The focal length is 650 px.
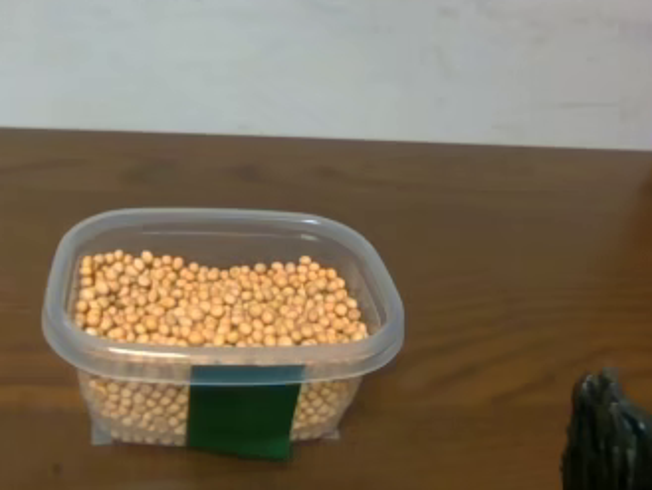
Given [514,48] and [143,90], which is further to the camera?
[514,48]

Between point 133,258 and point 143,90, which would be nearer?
point 133,258

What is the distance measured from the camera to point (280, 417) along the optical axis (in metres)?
0.28

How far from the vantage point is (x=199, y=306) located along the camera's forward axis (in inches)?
11.74

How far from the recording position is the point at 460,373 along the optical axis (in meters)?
0.37

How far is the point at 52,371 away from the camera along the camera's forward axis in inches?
12.54

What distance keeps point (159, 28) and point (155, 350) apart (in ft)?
1.27

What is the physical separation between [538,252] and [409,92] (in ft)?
0.71

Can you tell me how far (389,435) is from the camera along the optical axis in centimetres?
32.4

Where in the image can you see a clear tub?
(222, 395)

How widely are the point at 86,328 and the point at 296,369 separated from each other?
9.4 cm

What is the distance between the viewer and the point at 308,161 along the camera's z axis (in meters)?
0.58

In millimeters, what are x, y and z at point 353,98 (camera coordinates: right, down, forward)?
(25, -141, 624)

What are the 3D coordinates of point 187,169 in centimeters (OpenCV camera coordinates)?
(-11.9, -6.4, 53.6)

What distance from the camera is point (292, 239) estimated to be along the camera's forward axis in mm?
341

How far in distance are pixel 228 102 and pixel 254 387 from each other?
15.42 inches

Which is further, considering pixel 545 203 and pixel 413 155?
pixel 413 155

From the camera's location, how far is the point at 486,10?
61.0 centimetres
